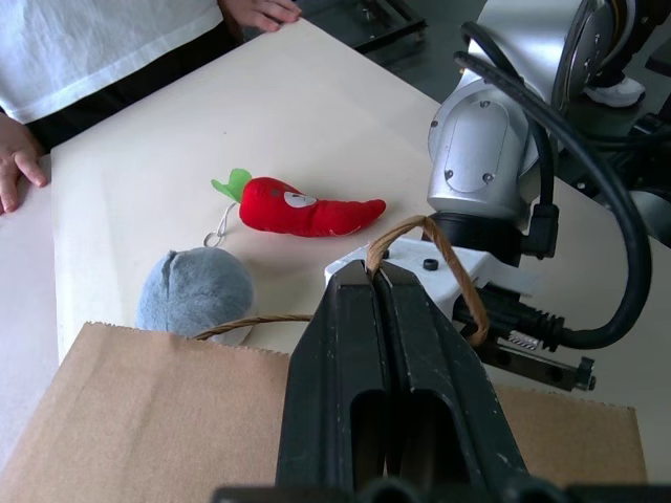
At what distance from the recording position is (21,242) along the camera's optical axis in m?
0.422

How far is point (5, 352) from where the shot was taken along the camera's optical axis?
321 mm

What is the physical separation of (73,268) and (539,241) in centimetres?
37.9

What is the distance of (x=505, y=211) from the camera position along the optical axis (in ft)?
0.591

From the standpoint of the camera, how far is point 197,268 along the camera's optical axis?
0.856ft

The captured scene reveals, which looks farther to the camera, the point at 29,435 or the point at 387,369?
the point at 29,435

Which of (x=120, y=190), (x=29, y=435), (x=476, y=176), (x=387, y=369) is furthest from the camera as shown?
(x=120, y=190)

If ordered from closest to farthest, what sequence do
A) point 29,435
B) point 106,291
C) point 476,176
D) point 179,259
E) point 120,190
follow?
1. point 29,435
2. point 476,176
3. point 179,259
4. point 106,291
5. point 120,190

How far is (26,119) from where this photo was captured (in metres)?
0.563

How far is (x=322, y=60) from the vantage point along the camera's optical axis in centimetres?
48.4

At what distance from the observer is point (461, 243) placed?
0.180m

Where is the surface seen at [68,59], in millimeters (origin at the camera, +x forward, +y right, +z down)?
(526, -344, -247)

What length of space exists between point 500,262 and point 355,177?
0.195 meters

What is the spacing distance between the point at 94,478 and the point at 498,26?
0.769 feet

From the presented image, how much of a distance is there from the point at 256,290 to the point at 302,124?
8.21 inches

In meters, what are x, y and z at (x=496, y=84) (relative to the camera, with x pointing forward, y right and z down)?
(0.177, 0.070, -0.072)

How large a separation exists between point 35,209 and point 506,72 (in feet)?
1.669

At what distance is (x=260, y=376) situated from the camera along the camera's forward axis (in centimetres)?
11.9

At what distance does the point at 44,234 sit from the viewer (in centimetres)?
42.2

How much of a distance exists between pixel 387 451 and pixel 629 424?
0.265 ft

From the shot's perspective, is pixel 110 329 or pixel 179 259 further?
pixel 179 259

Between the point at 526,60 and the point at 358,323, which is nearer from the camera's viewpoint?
the point at 358,323

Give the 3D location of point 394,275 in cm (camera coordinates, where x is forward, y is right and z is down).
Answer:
(8.4, 1.2, 0.5)
